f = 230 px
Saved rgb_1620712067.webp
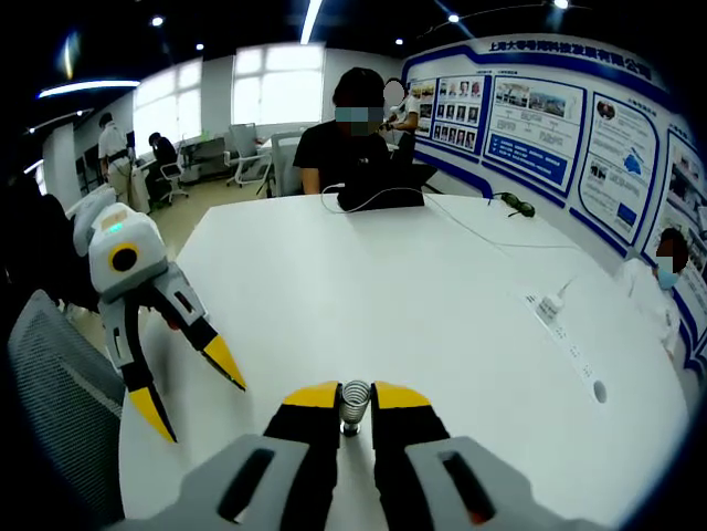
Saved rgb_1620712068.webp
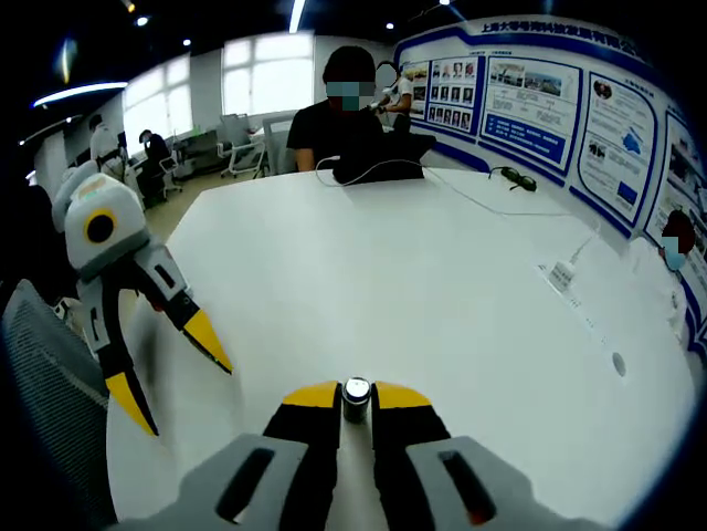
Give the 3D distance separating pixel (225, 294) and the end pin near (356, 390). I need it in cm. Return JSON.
{"estimate_cm": 19.1}
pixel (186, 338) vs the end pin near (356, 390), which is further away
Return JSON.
{"estimate": "pixel (186, 338)"}
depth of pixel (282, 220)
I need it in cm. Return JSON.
{"estimate_cm": 35.0}
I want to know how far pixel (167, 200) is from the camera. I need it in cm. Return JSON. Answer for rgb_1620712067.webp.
{"estimate_cm": 264.2}
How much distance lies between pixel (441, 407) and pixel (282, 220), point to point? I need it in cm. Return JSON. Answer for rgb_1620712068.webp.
{"estimate_cm": 33.0}
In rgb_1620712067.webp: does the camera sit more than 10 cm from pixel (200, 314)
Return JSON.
{"estimate": true}
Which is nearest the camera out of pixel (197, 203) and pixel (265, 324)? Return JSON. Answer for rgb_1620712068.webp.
{"estimate": "pixel (265, 324)"}
